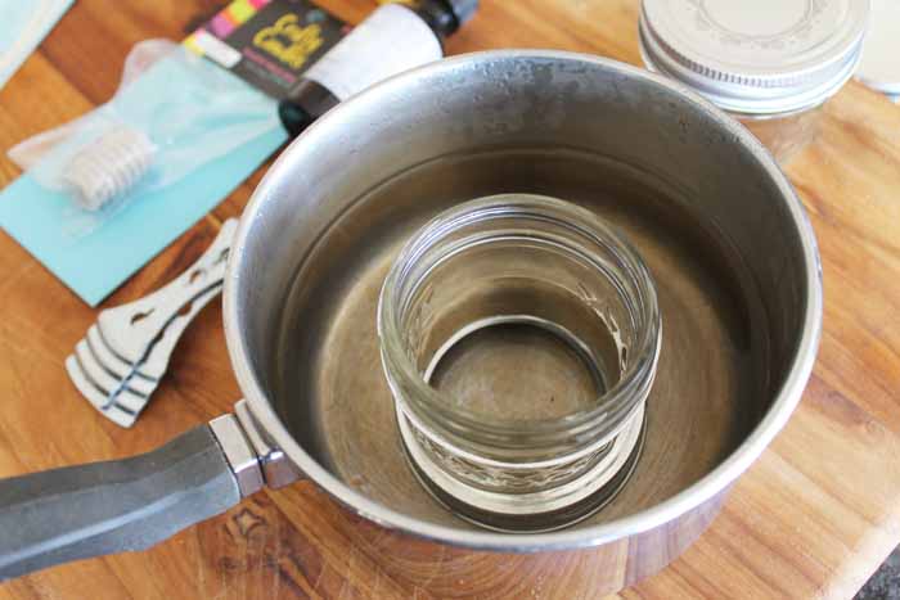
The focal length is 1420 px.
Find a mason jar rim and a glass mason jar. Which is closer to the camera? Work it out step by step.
Mason jar rim: at (496, 428), depth ≈ 37.2 cm
Glass mason jar: at (530, 307), depth ≈ 44.9 cm
Comparison: 37.2 < 44.9
Closer to the camera: mason jar rim
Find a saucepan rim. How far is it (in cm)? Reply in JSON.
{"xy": [577, 533], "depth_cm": 33.1}
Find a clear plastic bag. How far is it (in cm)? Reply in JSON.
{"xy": [145, 132], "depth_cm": 49.7}
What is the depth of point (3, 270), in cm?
46.7
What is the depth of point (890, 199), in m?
0.462
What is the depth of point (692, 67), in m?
0.453
